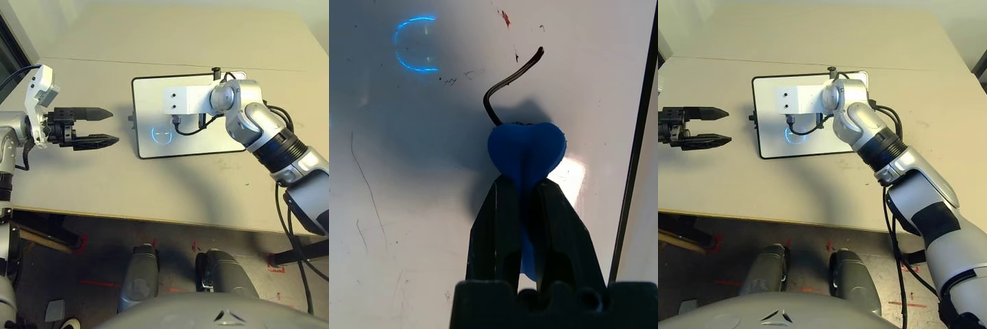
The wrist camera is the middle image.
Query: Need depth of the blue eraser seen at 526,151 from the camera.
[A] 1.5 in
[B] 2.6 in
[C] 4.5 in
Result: [C]
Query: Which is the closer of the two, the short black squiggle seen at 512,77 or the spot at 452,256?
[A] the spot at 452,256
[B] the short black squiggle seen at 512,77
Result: [B]
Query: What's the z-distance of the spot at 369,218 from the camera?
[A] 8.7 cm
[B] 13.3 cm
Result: [B]
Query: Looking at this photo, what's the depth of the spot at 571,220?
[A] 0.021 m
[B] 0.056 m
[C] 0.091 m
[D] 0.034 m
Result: [C]
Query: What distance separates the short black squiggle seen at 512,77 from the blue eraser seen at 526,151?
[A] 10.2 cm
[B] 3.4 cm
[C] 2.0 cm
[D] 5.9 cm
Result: [B]
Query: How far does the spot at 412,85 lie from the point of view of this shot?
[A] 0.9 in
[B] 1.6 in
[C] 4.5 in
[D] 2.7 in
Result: [C]
